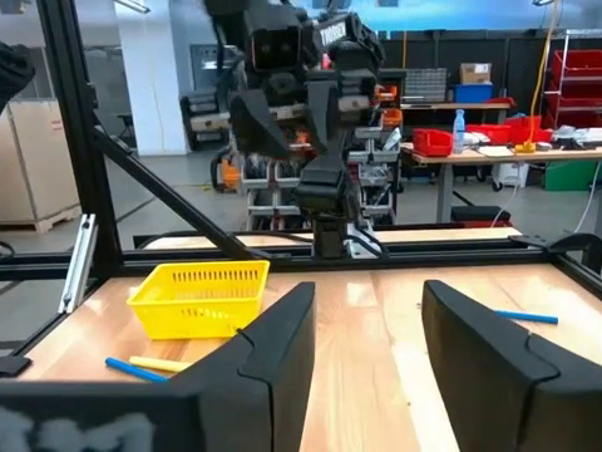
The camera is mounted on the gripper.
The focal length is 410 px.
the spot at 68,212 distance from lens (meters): 3.8
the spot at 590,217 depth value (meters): 2.9
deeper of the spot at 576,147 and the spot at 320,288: spot at 576,147
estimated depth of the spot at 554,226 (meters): 3.1
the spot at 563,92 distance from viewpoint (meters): 3.8
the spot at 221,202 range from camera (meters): 3.8
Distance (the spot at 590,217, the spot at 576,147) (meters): 0.8
